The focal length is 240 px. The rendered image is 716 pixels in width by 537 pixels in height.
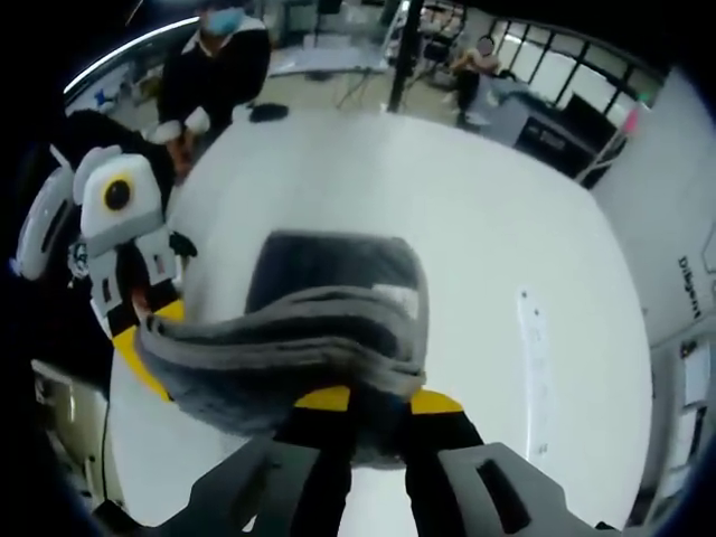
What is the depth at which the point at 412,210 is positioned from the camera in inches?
13.08

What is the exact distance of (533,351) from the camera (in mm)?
258

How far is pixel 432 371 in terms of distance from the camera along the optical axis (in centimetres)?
23.2

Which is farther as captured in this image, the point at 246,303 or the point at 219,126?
the point at 219,126

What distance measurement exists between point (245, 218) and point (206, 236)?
6.3 centimetres

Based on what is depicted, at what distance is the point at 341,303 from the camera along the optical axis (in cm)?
12.5

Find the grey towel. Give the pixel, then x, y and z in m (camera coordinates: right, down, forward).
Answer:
(324, 324), at (-0.025, 0.024, 0.121)

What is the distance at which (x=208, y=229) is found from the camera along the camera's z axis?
26.9 centimetres

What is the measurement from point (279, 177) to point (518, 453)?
1.706 feet

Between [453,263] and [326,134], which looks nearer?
[453,263]

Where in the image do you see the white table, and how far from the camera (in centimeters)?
(492, 246), 32.7 centimeters

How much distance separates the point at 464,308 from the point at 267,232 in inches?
10.44

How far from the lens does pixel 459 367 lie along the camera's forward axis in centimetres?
23.8

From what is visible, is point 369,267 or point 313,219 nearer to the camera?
point 369,267

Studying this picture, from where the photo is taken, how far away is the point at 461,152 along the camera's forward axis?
1.460 feet

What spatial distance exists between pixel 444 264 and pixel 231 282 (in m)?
0.266

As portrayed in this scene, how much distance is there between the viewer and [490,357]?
0.813 feet

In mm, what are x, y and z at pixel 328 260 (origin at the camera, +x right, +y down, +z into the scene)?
(-48, -20, 252)

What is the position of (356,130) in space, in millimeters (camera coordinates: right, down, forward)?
(-35, -307, 422)
